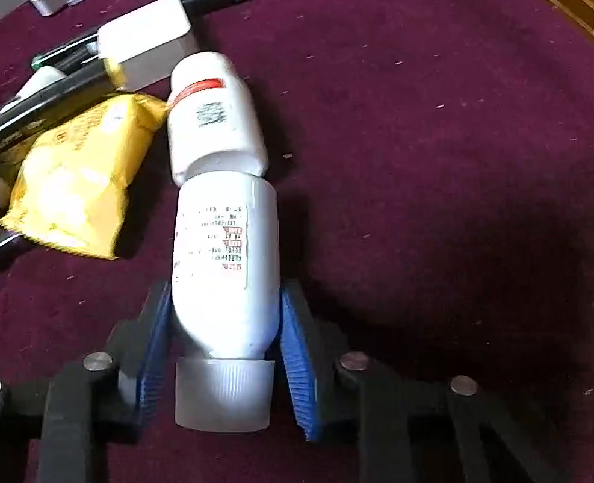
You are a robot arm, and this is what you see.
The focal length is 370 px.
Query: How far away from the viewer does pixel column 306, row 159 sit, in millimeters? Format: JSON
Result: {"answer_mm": 151}
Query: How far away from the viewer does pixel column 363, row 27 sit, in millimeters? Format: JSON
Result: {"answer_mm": 176}
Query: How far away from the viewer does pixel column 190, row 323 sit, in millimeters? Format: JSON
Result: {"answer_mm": 103}
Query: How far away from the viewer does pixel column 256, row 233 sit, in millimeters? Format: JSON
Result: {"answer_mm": 113}
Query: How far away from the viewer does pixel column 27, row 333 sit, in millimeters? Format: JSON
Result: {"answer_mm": 132}
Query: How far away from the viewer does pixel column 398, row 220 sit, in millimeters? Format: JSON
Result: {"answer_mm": 139}
